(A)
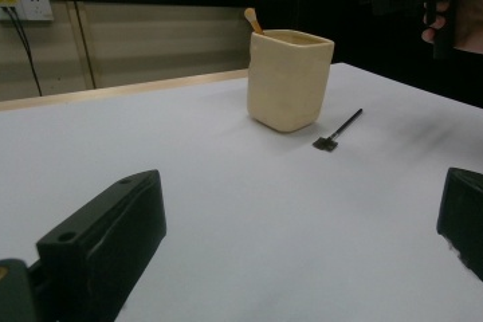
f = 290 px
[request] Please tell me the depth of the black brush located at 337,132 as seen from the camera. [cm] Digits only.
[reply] 39.3
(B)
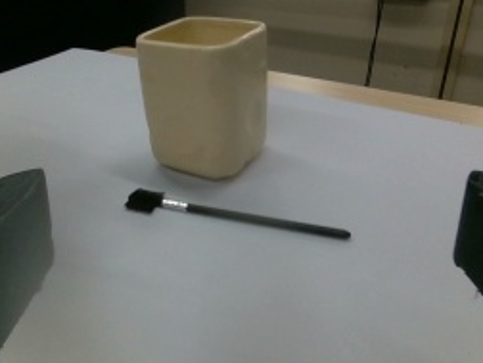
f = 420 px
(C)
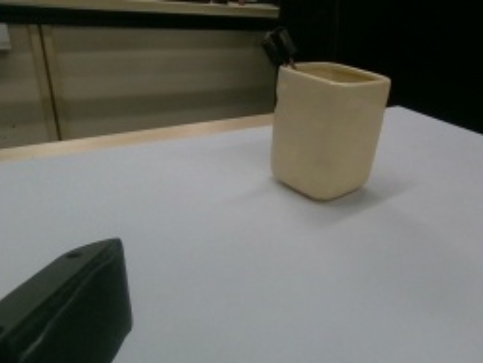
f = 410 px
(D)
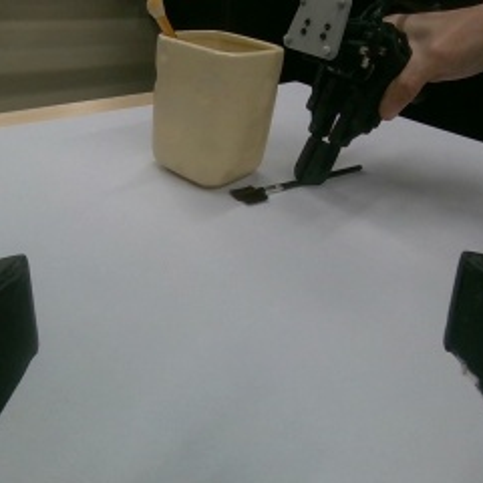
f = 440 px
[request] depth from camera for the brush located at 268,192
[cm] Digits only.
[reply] 38.0
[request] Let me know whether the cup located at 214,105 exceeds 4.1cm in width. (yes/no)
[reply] Yes
